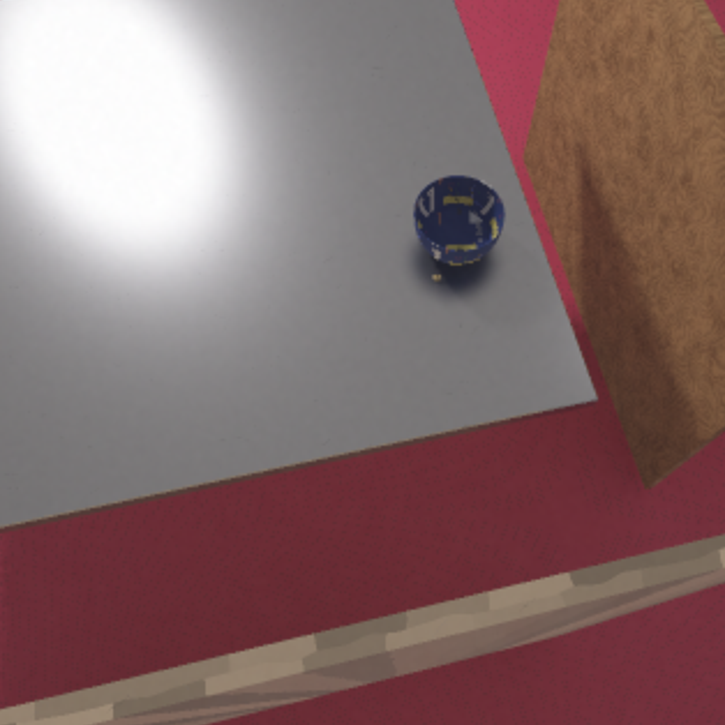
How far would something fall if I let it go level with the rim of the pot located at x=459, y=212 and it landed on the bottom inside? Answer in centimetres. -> 6.7
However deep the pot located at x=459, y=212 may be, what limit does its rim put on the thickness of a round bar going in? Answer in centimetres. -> 13.9
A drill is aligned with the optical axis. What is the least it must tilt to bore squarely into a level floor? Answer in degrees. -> 24
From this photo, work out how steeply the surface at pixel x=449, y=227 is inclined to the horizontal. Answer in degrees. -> 0
